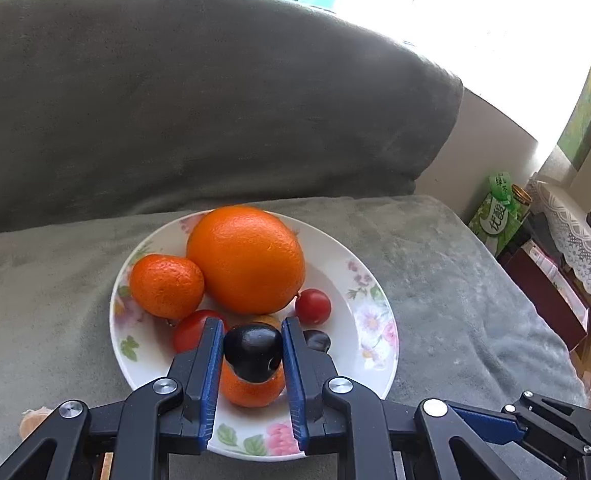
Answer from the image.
How far away from the viewer does point [358, 151] sit?
(A) 40 inches (B) 24 inches (C) 8 inches (D) 14 inches
(D)

Depth ordering question: the small dark fruit @ [254, 349] in front of point [406, 452] relative to the camera?
(A) No (B) Yes
(A)

Who's farther from the camera here, point [48, 161] or point [337, 224]?
(A) point [337, 224] (B) point [48, 161]
(A)

Guess how far point [127, 294] is from the lens.
(A) 6 inches (B) 20 inches (C) 14 inches (D) 9 inches
(A)

How far away does point [262, 306] sit from the point where this was shot?
(A) 4 inches (B) 7 inches
(B)

